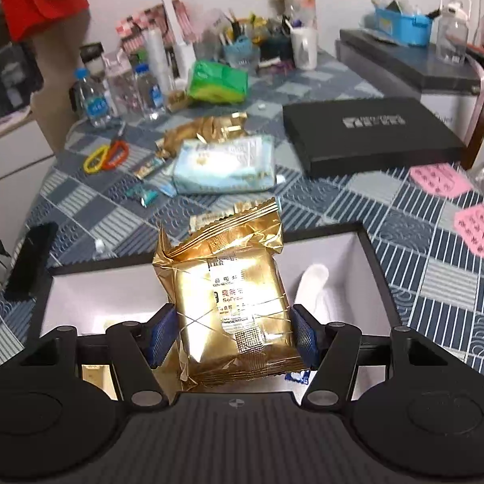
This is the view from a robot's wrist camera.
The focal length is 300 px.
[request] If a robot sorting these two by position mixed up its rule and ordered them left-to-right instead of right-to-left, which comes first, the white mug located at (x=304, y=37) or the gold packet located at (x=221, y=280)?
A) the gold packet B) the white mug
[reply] A
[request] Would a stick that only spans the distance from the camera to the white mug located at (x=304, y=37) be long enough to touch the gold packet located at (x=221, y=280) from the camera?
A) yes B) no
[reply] A
